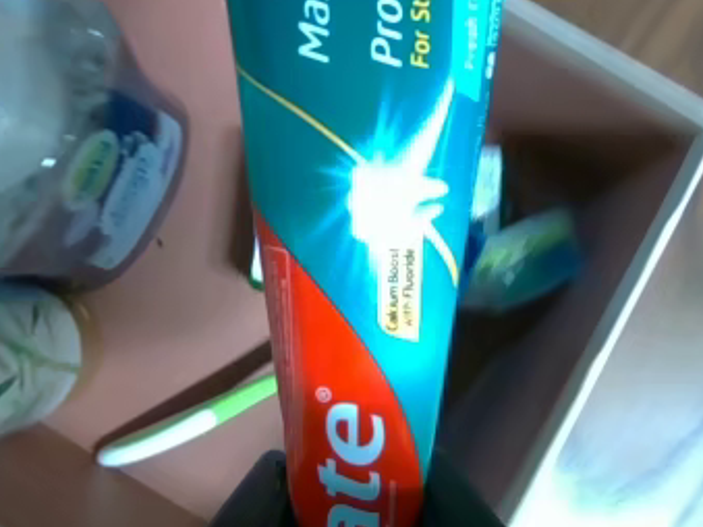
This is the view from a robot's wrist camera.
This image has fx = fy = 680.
Q: How much farther away does the spot at pixel column 235, row 436 sit than the spot at pixel column 131, row 160? Measure in meters.
A: 0.059 m
Q: How much farther away does the spot at pixel column 220, row 386 sit than the spot at pixel column 691, row 137? Measure in meters.
A: 0.072 m
Q: How much farther away does the spot at pixel column 496, row 474 sit than the spot at pixel column 7, row 86? Measure in meters.
A: 0.055 m
